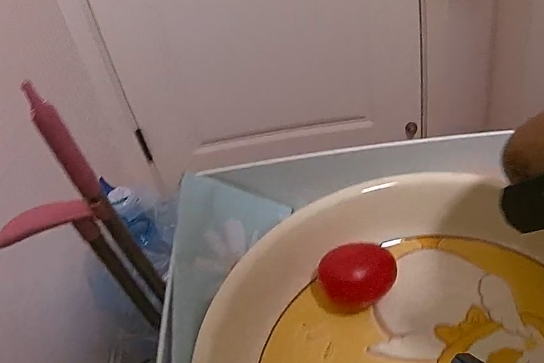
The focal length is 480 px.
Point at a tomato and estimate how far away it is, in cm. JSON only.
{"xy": [357, 274], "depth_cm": 21.1}
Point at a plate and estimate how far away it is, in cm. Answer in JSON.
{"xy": [230, 297], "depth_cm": 20.6}
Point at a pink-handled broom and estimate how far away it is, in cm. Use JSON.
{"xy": [67, 148], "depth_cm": 34.1}
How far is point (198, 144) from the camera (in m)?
1.289
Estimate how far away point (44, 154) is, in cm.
87.1
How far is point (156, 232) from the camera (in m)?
0.799
